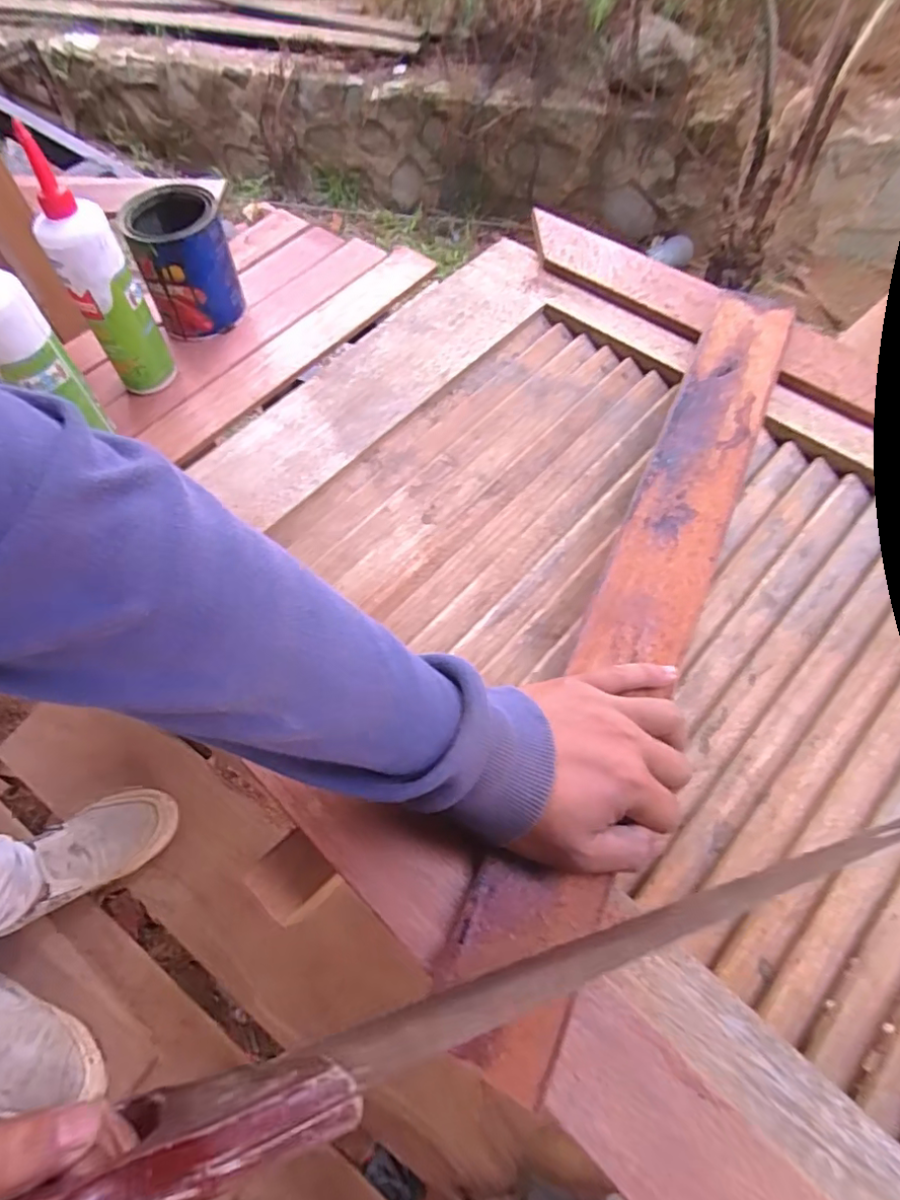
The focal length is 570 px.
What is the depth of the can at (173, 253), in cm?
70.7
